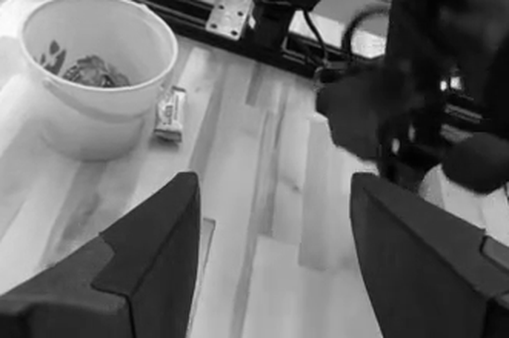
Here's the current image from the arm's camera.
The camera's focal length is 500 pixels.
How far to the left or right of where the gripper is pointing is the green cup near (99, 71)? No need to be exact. Left by 6 inches
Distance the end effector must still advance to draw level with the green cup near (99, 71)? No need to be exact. Around 16 inches
